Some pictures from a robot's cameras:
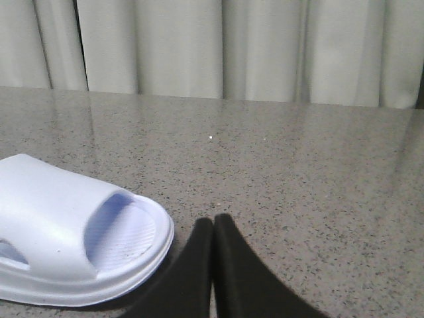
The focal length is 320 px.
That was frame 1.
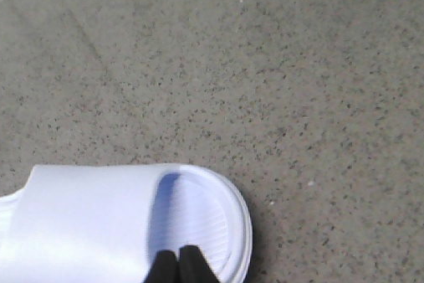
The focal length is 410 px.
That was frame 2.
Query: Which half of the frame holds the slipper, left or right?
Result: left
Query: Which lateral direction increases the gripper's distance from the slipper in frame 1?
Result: right
